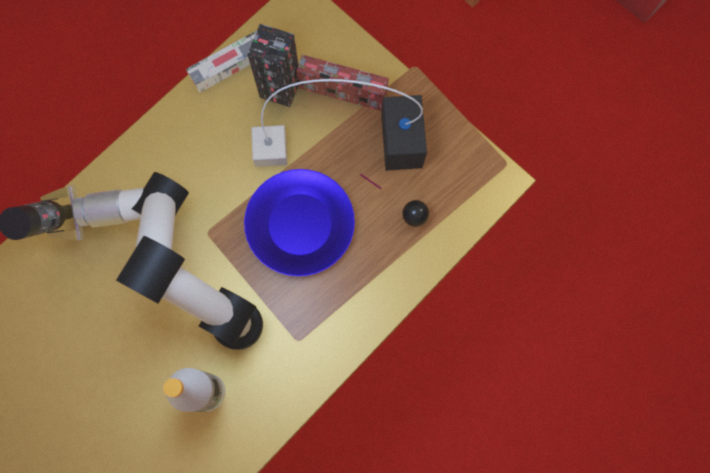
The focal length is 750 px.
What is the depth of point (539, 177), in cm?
238.5
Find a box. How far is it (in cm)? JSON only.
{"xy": [342, 89], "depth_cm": 160.3}
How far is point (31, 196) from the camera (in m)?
2.360
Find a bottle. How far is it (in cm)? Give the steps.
Position in the image: (194, 390)
Endpoints: (194, 369), (194, 411)
Apparent size = 411 - 369 = 42 px
True size ≈ 7.3 cm
Distance from the camera = focal length * true size / apparent size = 750 * 7.3 / 42 = 130.4 cm
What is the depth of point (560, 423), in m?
2.214
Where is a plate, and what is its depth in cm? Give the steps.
Position in the image: (299, 222)
Endpoints: (250, 198), (347, 246)
Apparent size = sqrt((347 - 250)^2 + (246 - 198)^2) = 108 px
True size ≈ 22.8 cm
Distance from the camera = focal length * true size / apparent size = 750 * 22.8 / 108 = 158.3 cm
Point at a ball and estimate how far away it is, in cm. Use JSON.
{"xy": [416, 213], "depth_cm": 154.6}
